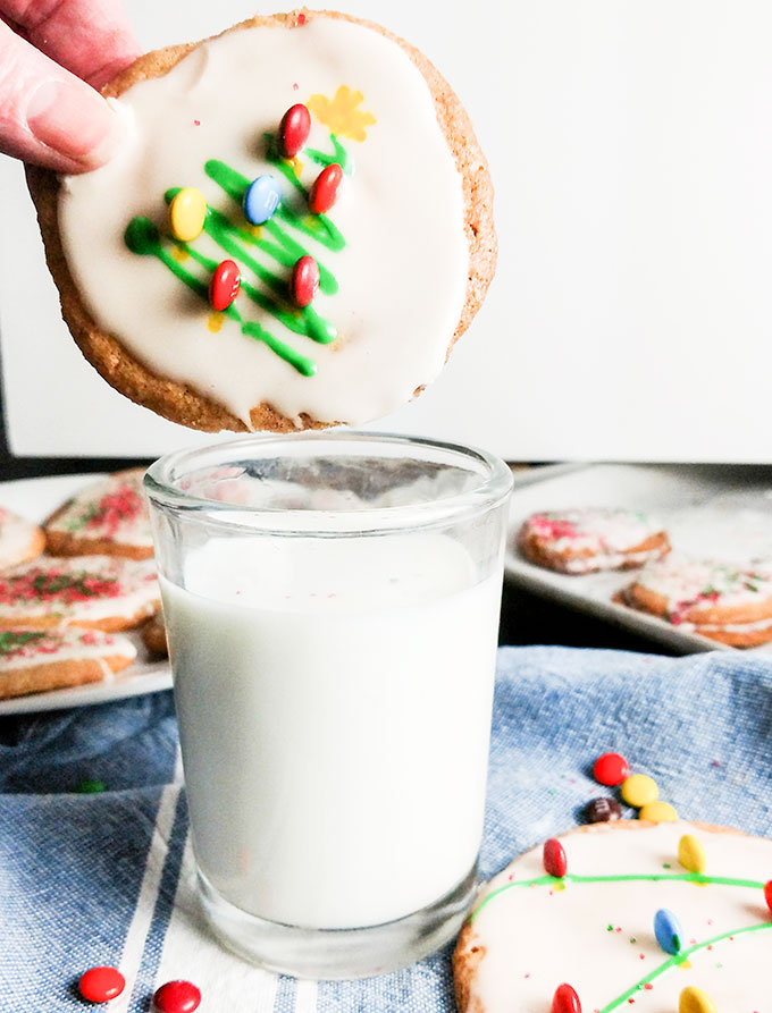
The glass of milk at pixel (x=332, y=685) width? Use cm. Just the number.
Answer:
6.2
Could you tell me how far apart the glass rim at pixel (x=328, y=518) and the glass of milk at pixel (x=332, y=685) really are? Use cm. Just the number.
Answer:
3.2
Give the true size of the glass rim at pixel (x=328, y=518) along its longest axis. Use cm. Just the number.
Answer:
6.9
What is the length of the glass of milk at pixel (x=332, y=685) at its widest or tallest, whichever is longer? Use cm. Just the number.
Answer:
10.7
